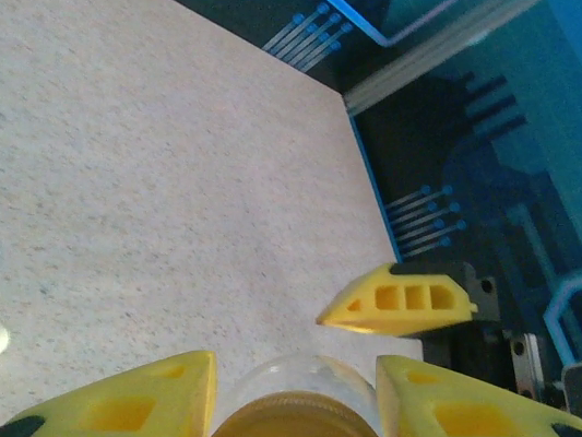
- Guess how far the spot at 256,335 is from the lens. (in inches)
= 18.8
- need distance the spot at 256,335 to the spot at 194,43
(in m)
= 0.416
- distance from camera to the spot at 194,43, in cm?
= 60.7
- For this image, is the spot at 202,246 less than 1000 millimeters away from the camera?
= yes
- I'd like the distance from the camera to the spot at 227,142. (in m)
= 0.575
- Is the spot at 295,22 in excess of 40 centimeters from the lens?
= yes
